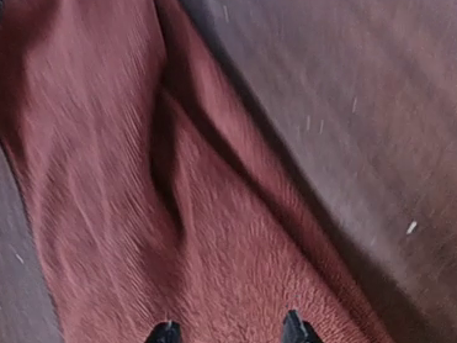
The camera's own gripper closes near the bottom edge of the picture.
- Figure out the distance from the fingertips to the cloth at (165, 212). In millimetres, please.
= 92
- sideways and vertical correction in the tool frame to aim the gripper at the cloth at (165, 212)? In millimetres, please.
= left by 28 and down by 23
